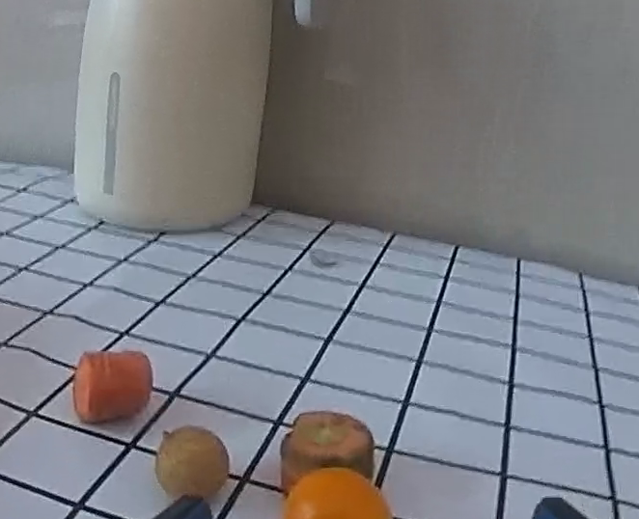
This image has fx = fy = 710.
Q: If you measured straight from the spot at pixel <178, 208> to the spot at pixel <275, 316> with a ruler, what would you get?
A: Around 13.1 centimeters
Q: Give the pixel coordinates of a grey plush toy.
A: There isn't a grey plush toy in this view.
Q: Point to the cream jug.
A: <176, 70>
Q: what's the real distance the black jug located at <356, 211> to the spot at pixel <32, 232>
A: The camera can't see the black jug from here.
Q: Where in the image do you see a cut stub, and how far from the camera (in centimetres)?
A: <327, 447>, 24.1 centimeters
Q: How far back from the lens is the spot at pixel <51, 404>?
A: Around 28.0 centimeters
